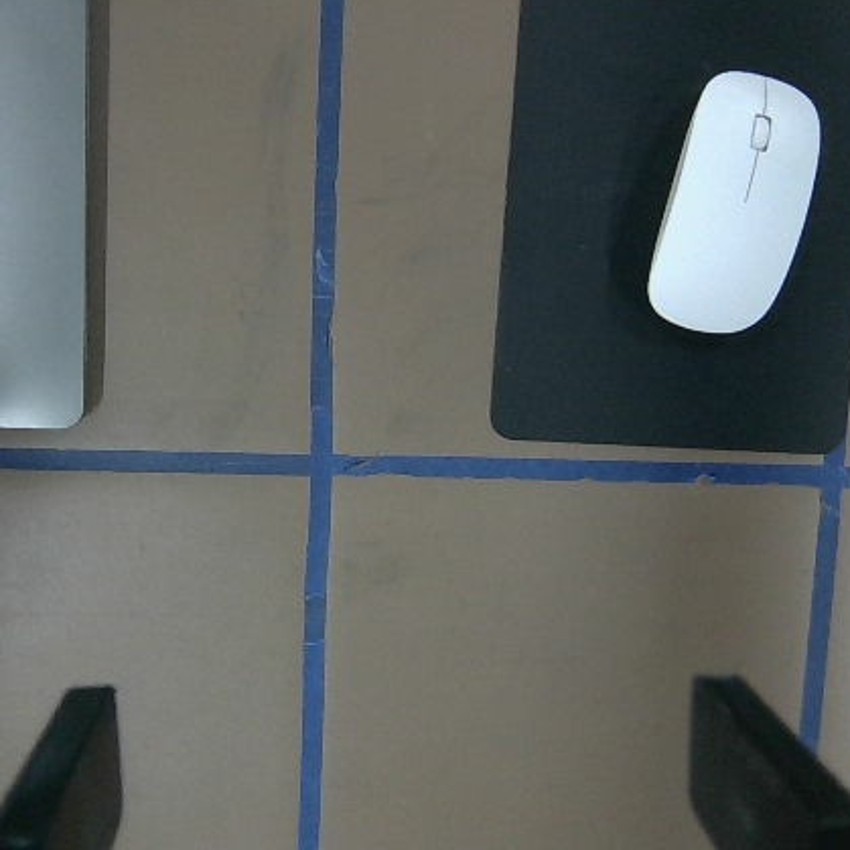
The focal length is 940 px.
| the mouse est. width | 2.3 inches |
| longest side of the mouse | 4.4 inches |
